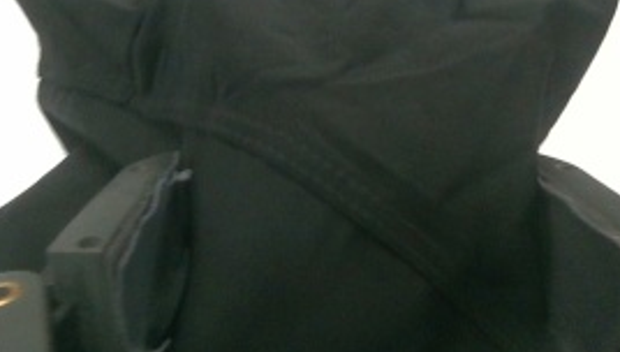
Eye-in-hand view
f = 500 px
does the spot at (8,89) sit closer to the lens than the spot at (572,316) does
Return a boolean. False
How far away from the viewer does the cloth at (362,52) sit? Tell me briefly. Depth: 162 millimeters.
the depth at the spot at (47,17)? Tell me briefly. Approximately 160 millimeters.
